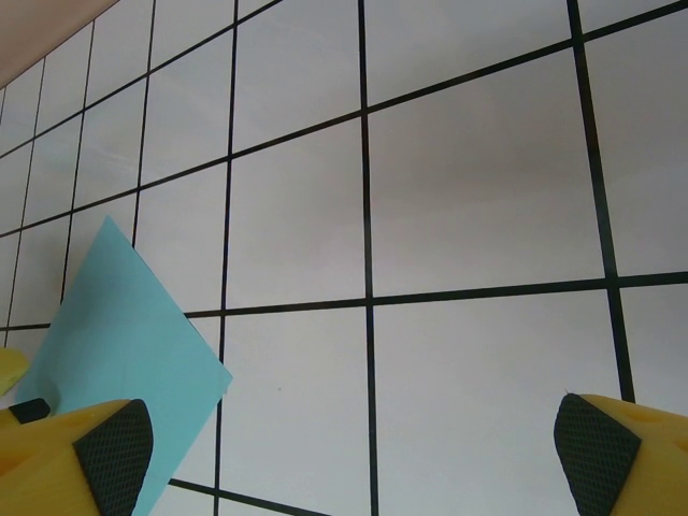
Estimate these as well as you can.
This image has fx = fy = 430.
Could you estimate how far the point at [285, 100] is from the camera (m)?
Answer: About 0.256 metres.
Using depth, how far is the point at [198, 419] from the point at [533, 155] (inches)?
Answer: About 9.0 inches.
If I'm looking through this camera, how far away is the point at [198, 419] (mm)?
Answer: About 252 millimetres.
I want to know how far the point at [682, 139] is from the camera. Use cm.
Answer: About 14.8 centimetres.
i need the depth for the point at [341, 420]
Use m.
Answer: About 0.201 metres.
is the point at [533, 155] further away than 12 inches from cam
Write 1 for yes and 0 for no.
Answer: 0
